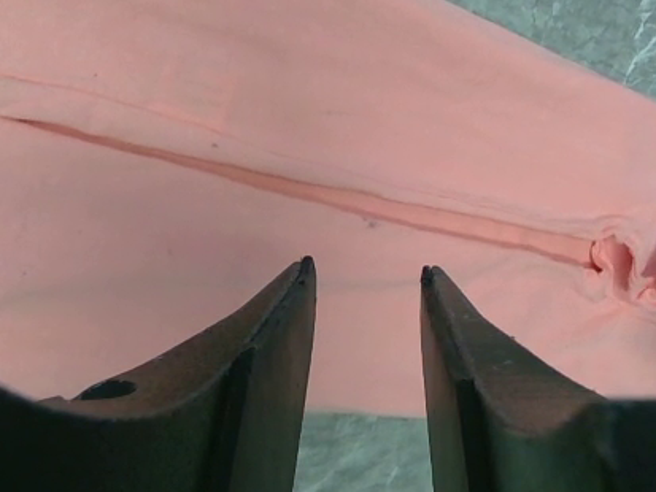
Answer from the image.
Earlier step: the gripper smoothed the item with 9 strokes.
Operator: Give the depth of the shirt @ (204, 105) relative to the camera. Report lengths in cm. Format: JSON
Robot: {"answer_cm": 27.5}
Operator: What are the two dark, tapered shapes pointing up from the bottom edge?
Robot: Gripper fingers
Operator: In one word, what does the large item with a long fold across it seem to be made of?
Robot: Fabric
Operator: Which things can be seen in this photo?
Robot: A salmon-pink cloth on a grey-green marbled surface, with two dark gripper fingers in front.
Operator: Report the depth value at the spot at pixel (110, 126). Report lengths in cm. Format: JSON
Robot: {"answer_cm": 26.1}
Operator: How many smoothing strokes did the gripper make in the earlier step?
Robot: 9 strokes
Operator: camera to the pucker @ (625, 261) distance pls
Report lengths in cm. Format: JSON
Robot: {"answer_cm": 40.5}
